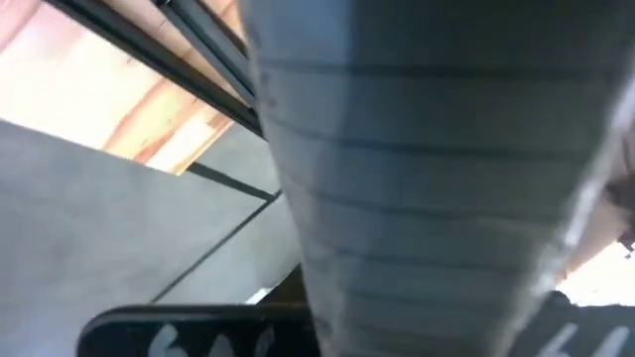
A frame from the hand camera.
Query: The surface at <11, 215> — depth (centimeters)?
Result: 108.5 cm.
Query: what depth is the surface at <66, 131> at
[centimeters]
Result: It's about 30.0 cm away.
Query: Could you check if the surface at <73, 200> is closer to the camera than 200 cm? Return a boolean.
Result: true
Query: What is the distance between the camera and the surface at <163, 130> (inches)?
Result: The surface at <163, 130> sits about 14.2 in away.
